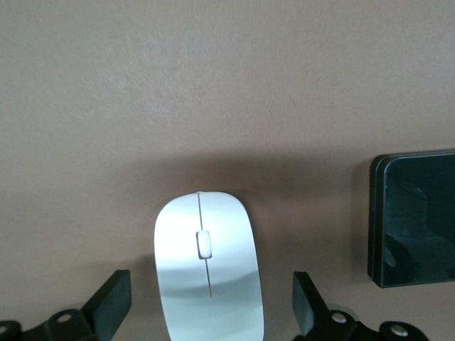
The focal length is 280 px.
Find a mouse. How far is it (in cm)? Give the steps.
Location: (206, 257)
Opposite edges: (157, 274), (257, 263)
Apparent size = √((257 - 157)² + (274 - 263)²) = 101 px
True size ≈ 5.8 cm
Depth = focal length · true size / apparent size = 280 · 5.8 / 101 = 16.1 cm
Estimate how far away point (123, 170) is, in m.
0.169
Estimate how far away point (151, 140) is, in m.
0.167
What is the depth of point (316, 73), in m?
0.165
